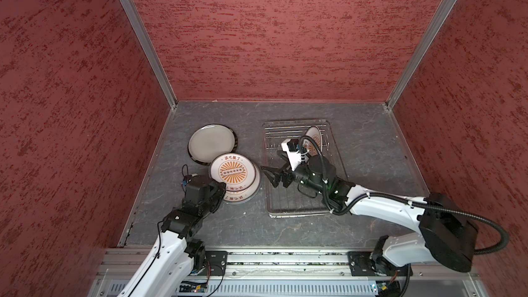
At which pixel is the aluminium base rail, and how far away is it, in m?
(282, 269), 0.745 m
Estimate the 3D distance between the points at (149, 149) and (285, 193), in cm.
65.6
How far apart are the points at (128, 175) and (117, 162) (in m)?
0.085
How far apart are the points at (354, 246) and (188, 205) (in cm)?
58.2
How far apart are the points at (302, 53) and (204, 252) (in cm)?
86.7
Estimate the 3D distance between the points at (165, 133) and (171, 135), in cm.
6.3
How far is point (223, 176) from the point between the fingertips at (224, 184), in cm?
3.3
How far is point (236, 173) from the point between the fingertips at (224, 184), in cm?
6.9
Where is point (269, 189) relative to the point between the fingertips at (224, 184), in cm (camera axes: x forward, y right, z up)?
6.2, 16.9, -3.9
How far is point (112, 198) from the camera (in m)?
0.796
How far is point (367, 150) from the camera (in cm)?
105.4
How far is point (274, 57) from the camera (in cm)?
105.8
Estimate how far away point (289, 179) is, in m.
0.702
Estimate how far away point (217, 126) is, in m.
1.095
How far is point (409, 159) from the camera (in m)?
1.060
